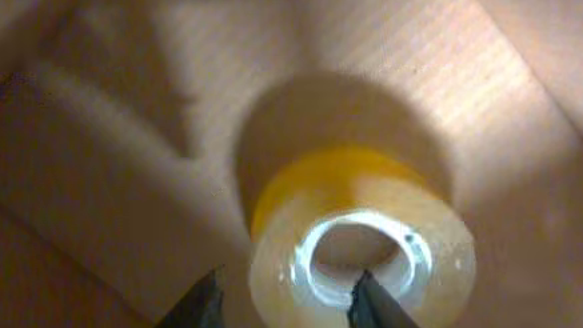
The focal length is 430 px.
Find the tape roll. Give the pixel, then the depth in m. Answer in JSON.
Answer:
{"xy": [363, 260], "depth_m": 0.129}

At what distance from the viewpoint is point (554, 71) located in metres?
0.100

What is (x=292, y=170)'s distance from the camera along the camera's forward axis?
0.116 m

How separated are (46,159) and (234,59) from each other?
0.192 feet

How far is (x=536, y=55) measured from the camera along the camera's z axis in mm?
101

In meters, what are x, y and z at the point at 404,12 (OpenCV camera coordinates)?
(0.027, -0.037, 0.102)

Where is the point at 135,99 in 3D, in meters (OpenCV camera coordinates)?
(-0.040, -0.017, 0.110)

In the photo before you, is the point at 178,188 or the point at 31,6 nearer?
the point at 31,6

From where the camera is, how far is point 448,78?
109mm

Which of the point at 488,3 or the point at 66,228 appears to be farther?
the point at 66,228

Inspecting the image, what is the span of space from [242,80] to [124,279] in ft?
0.233

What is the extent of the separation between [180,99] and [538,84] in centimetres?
9.2

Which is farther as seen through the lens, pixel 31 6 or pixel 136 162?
pixel 136 162

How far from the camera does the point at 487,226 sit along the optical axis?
126mm

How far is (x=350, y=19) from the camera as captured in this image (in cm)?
10.3

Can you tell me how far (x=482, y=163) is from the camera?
0.119m

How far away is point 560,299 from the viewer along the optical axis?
138 mm
